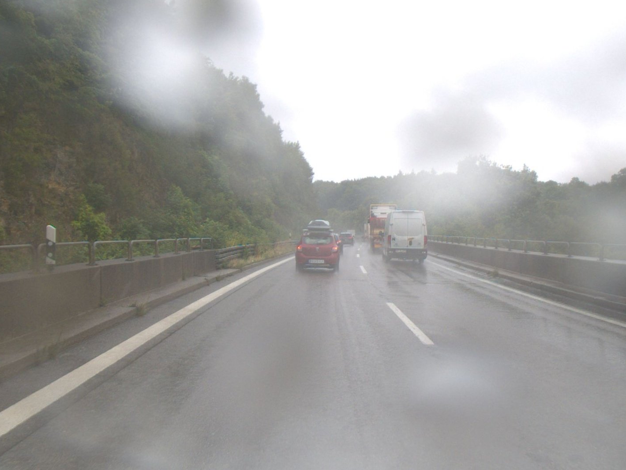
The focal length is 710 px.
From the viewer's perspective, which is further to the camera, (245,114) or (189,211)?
(245,114)

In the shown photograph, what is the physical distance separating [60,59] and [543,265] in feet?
76.5

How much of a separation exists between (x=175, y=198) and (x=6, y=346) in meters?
31.0

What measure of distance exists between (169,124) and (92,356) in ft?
141

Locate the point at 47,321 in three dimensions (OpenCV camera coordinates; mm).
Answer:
(-3801, 1176, 10296)

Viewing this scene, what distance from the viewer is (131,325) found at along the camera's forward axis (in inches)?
457

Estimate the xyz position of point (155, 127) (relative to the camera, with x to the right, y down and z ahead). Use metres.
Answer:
(-9.56, -6.18, 43.37)

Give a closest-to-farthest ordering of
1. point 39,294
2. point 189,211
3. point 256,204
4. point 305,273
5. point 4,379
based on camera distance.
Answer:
point 4,379 < point 39,294 < point 305,273 < point 189,211 < point 256,204

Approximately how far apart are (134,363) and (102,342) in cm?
191

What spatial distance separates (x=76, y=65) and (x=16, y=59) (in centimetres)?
247

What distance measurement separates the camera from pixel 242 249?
1296 inches

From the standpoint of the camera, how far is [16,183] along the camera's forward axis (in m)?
28.0

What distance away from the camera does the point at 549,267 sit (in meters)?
22.1

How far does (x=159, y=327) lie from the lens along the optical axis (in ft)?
37.2

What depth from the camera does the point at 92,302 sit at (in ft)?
39.6

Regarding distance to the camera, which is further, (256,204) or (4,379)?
(256,204)

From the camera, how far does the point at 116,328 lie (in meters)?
10.9

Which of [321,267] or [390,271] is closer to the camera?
[321,267]

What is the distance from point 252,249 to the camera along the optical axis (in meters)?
33.4

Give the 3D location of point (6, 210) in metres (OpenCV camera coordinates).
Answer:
(-11.35, -0.89, 26.66)

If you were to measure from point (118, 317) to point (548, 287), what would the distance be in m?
12.7

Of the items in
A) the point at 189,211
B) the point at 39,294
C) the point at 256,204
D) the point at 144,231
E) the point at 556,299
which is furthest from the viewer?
the point at 256,204

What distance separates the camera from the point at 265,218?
6321cm
